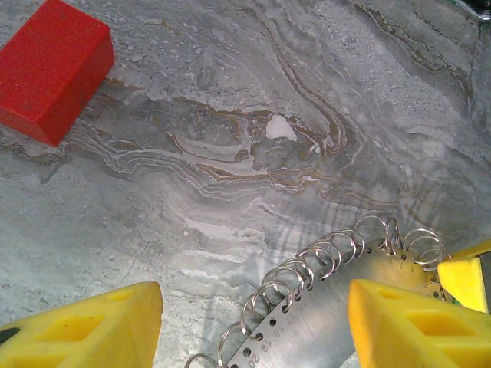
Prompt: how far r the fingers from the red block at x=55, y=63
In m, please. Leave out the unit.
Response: 0.130

